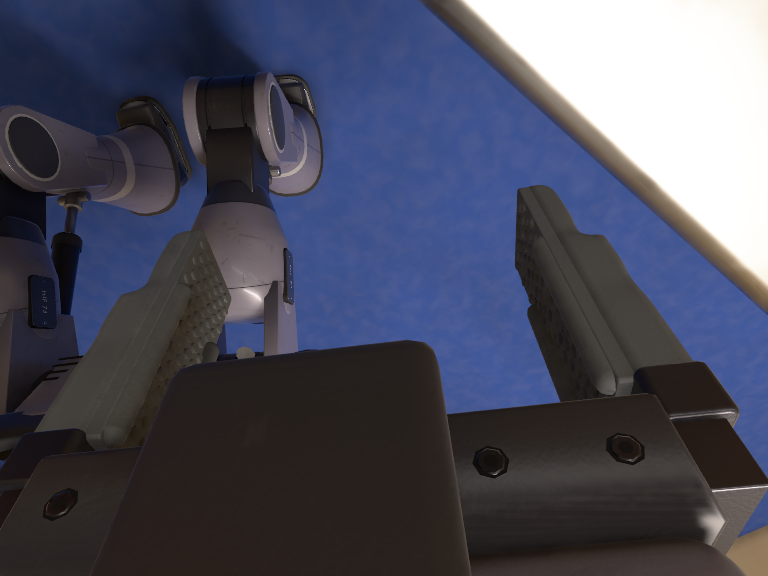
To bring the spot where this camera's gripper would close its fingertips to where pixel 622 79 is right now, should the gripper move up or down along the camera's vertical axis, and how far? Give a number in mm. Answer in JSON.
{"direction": "up", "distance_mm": 85}

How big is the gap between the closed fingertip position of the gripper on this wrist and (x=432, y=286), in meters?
1.170

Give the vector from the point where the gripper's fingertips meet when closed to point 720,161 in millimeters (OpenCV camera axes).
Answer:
(182, -53, 102)

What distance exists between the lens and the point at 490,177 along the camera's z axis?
3.711ft

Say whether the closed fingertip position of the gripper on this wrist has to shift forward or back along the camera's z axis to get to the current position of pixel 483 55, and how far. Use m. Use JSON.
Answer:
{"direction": "forward", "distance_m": 0.075}

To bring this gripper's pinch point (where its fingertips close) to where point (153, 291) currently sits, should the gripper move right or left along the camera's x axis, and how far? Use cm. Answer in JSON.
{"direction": "left", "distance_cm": 5.3}

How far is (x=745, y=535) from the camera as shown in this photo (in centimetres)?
224.3

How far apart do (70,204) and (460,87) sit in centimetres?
73.6

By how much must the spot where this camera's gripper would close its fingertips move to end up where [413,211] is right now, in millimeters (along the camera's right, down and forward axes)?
(76, -169, 1022)

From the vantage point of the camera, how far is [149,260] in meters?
1.243

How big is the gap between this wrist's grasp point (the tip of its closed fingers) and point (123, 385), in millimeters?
80

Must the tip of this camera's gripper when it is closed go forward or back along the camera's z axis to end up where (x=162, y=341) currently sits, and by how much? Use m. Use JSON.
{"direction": "back", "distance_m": 0.043}

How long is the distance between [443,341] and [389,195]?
49.9cm

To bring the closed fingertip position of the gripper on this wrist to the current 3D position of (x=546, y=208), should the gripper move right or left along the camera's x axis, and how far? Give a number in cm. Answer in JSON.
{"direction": "right", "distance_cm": 5.0}

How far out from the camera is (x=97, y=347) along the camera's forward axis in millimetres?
113

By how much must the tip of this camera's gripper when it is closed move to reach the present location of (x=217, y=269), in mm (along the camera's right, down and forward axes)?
(-47, 7, 1)

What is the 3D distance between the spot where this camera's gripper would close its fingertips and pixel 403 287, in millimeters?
1163

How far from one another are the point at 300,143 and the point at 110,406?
0.740 meters

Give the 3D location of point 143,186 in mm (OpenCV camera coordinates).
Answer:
(-428, -181, 883)

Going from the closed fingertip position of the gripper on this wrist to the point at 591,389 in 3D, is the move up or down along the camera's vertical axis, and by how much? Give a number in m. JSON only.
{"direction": "down", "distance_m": 0.033}
